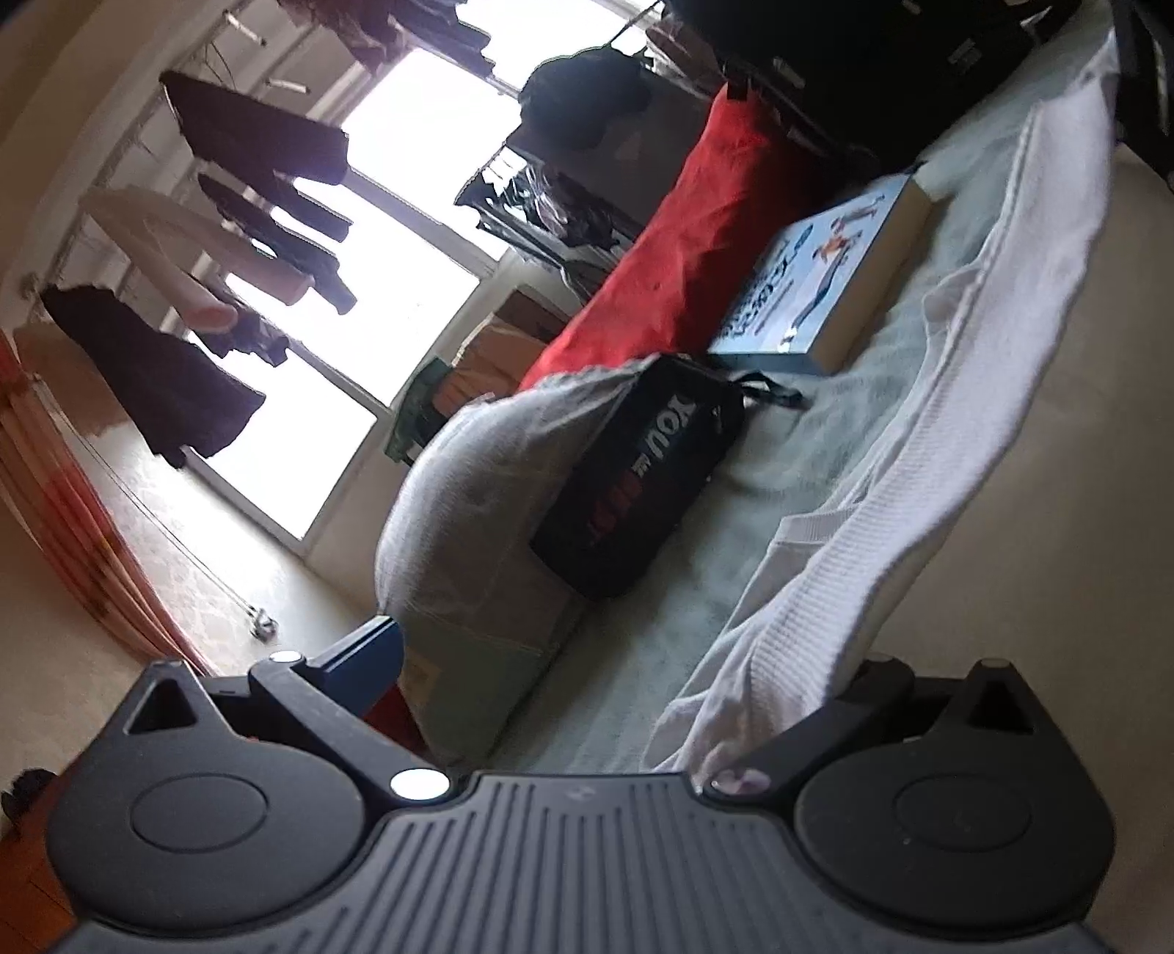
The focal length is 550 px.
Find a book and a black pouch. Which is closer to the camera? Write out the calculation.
Book: pixel (825, 273), depth ~ 37.3 cm
Black pouch: pixel (658, 448), depth ~ 42.9 cm
Compare the depths: 37.3 < 42.9
Closer to the camera: book
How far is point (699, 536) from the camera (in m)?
0.367
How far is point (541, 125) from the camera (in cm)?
144.3
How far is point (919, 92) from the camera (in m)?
0.355
